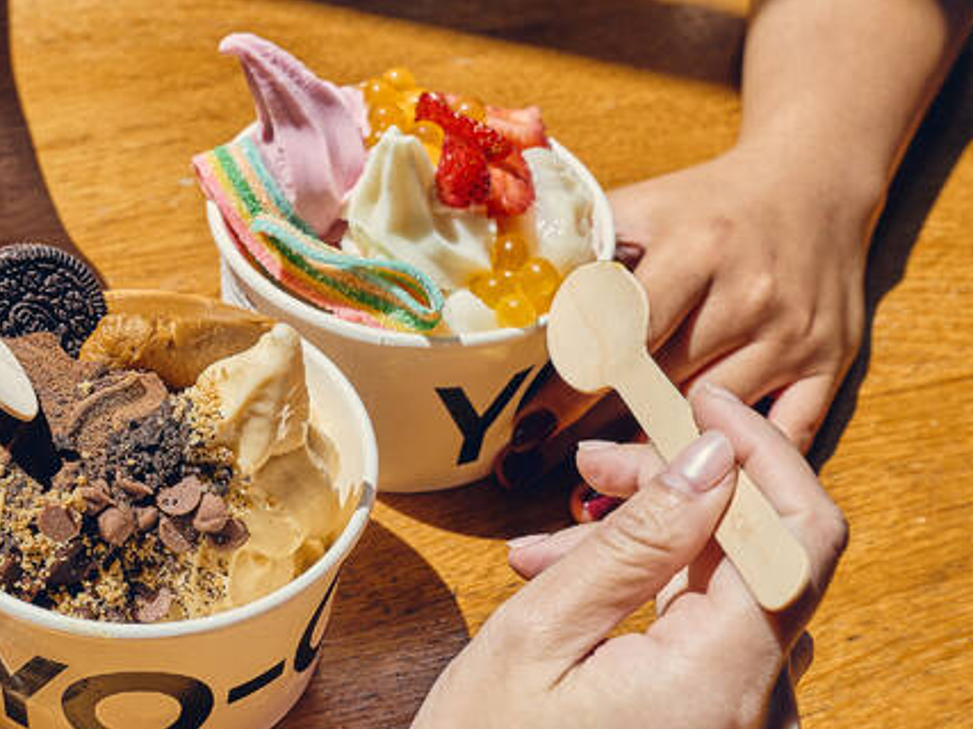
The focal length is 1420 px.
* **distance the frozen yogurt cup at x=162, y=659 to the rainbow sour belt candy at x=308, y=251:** 5in
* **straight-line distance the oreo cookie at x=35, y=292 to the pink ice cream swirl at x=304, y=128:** 4in
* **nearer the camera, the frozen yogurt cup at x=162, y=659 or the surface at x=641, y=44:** The frozen yogurt cup at x=162, y=659
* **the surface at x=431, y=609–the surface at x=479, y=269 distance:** 4in
